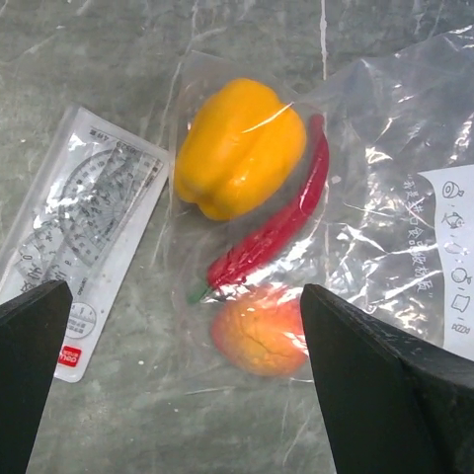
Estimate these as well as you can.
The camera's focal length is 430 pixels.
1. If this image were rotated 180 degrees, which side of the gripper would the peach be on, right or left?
left
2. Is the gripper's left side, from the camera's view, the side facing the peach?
no
